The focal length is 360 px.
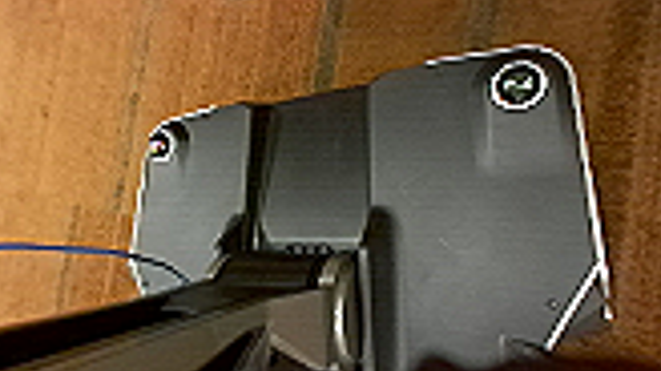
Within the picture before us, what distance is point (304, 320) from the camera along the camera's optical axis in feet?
1.014

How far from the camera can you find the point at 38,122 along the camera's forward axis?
1.283 metres

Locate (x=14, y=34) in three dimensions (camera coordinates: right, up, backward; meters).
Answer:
(-1.236, 0.593, -1.416)

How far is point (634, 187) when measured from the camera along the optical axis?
56.7 cm

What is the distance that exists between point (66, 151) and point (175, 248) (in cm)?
92.0

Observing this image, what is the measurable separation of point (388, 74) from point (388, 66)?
0.303 metres

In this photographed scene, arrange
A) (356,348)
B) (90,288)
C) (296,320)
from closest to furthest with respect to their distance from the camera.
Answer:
(296,320) → (356,348) → (90,288)

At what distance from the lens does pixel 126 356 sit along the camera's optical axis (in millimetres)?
162

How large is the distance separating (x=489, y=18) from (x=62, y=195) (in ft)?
4.301

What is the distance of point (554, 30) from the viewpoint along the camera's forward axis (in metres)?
0.636

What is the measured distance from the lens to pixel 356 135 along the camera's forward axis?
507 mm

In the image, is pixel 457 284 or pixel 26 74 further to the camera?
pixel 26 74

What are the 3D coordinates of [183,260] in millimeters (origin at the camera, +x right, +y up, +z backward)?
(-219, -111, -542)

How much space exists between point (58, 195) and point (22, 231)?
208mm

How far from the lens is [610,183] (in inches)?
22.84

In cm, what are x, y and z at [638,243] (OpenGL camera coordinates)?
(47.3, -9.0, -55.8)

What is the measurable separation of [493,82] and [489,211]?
14.3 cm

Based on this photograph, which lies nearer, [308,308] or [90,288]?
[308,308]

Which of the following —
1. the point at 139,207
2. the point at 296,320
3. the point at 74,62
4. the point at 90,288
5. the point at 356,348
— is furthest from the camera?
the point at 74,62

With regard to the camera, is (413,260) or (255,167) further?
(255,167)

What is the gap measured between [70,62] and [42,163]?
35.8cm

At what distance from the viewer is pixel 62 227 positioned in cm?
114.8

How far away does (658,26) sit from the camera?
57.7 centimetres
